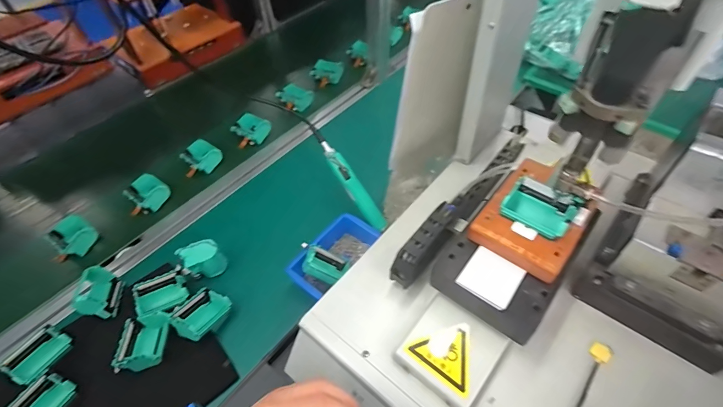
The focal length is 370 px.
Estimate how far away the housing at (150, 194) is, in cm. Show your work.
Edges: (131, 214), (164, 182)
Real span: about 9.1 cm
Span in pixels = sqrt((164 - 131)^2 + (214 - 182)^2) = 46 px
Distance from the camera = focal length * real span / span in pixels = 370 * 9.1 / 46 = 73.2 cm
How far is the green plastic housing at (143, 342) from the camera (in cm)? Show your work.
Edges: (140, 316), (140, 371)
Real span: about 7.8 cm
Span in pixels = 371 - 316 = 55 px
Distance from the camera = focal length * real span / span in pixels = 370 * 7.8 / 55 = 52.5 cm
